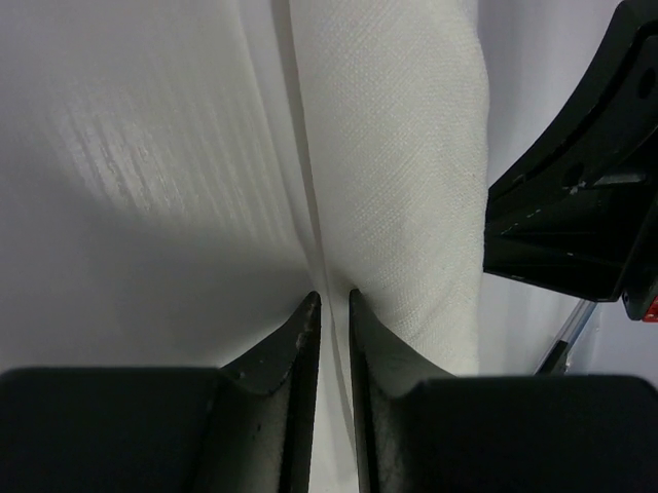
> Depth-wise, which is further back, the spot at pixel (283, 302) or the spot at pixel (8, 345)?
the spot at pixel (283, 302)
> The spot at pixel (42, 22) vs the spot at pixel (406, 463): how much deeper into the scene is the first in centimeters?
3.0 centimeters
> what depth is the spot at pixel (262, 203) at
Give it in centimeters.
12.5 centimeters
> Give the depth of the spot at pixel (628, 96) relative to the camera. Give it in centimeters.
11.7 centimeters
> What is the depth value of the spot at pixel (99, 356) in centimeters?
10.0 centimeters
